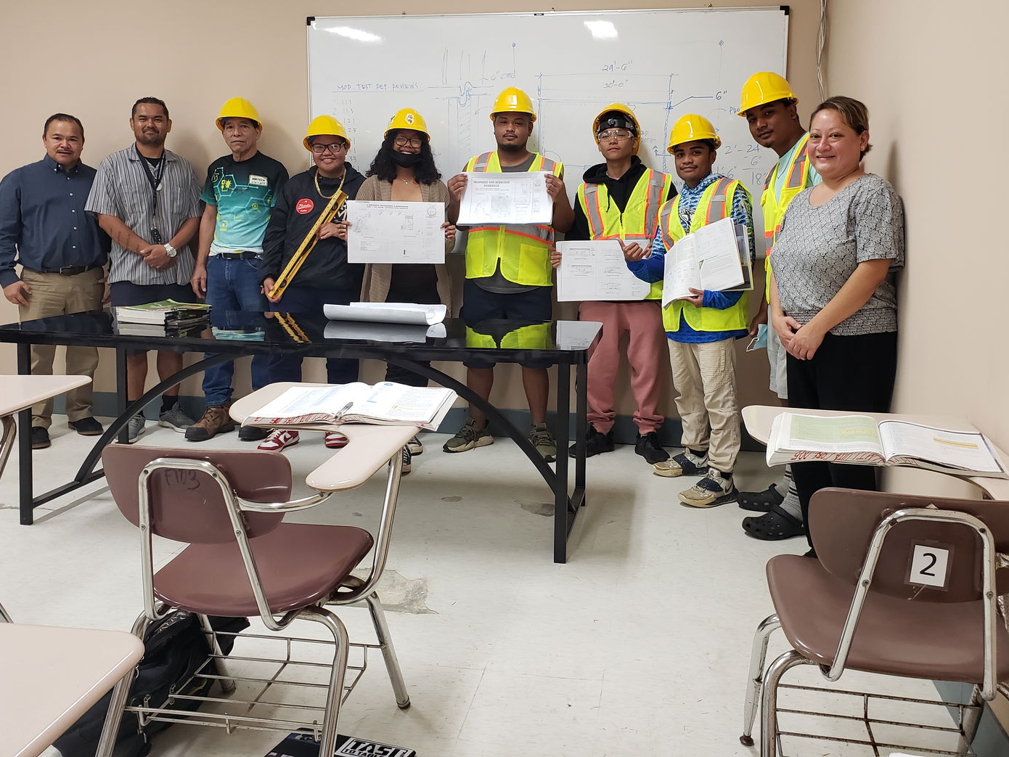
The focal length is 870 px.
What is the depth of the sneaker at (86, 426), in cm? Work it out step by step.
Opposite edges: (70, 428), (101, 423)
True span parallel to the image plane ≈ 16.6 cm
Span in pixels = sqrt((101 - 70)^2 + (428 - 423)^2) = 31 px
Distance = focal length * true span / span in pixels = 870 * 16.6 / 31 = 465.9 cm
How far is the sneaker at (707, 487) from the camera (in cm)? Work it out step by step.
Opposite edges: (678, 497), (734, 481)
True span parallel to the image plane ≈ 24.1 cm
Span in pixels = sqrt((734 - 678)^2 + (497 - 481)^2) = 58 px
Distance = focal length * true span / span in pixels = 870 * 24.1 / 58 = 361.5 cm
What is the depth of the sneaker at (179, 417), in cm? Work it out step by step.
Opposite edges: (163, 409), (184, 433)
True span parallel to the image plane ≈ 17.4 cm
Span in pixels = sqrt((184 - 163)^2 + (433 - 409)^2) = 32 px
Distance = focal length * true span / span in pixels = 870 * 17.4 / 32 = 473.1 cm
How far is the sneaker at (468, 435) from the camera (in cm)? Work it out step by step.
Opposite edges: (442, 449), (492, 436)
True span parallel to the image plane ≈ 26.3 cm
Span in pixels = sqrt((492 - 442)^2 + (449 - 436)^2) = 52 px
Distance = focal length * true span / span in pixels = 870 * 26.3 / 52 = 440.0 cm
